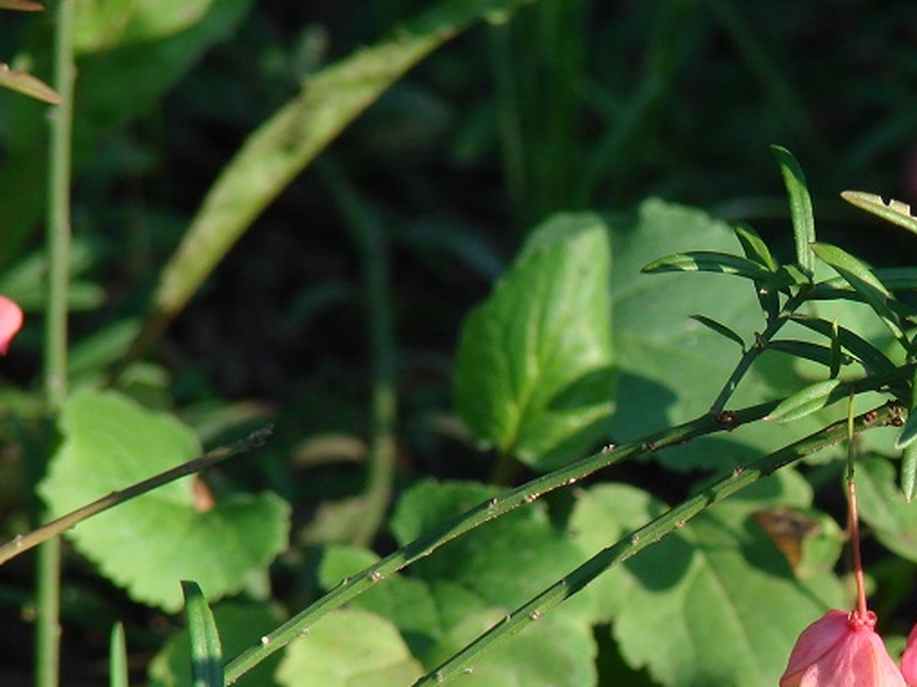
How far into the scene is the green stem at column 545, row 606, counting from the camera?
a) 0.48 metres
b) 0.12 metres
c) 0.24 metres
Answer:
c
Could you tell me the width of the broad rounded leaf at column 160, row 514? Round it.
Answer:
0.02 metres
The broad rounded leaf at column 160, row 514 length? Round it.
Answer:
0.03 metres
Say how far the green stem at column 545, row 606 is from the broad rounded leaf at column 160, row 514.
a) 0.18 metres
b) 0.08 metres
Answer:
b
depth from camera for the broad rounded leaf at column 160, row 514
a) 0.31 metres
b) 0.64 metres
Answer:
a
